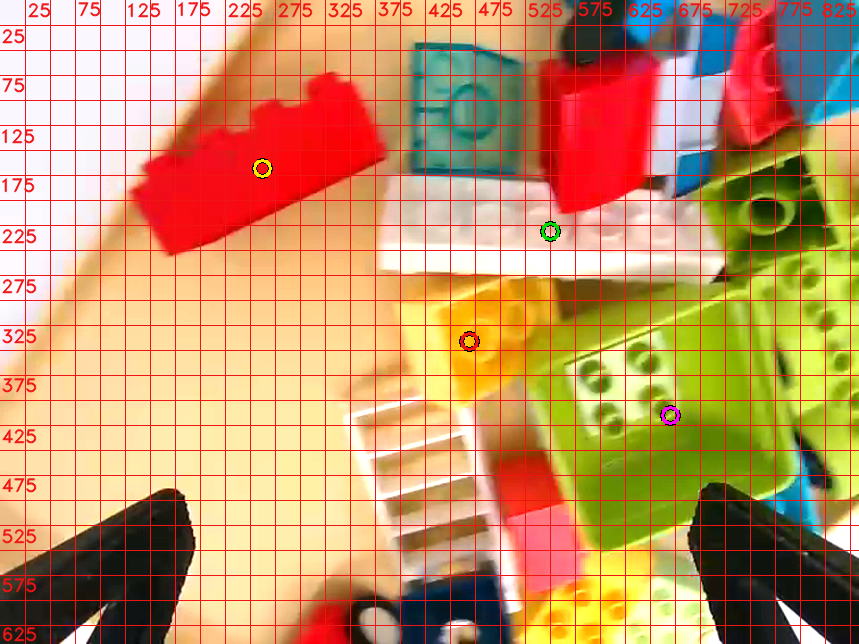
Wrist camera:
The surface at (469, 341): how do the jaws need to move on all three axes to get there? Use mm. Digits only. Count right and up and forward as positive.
[8, 3, 64]

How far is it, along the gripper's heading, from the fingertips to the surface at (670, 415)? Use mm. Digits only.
68

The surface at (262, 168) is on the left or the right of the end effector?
left

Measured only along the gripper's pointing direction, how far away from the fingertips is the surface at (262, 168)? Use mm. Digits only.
69

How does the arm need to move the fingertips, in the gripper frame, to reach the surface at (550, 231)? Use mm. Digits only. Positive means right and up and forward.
[30, 32, 75]

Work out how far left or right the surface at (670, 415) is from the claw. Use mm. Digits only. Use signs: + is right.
73

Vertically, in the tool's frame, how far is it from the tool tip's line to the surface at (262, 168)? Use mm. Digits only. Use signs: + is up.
50

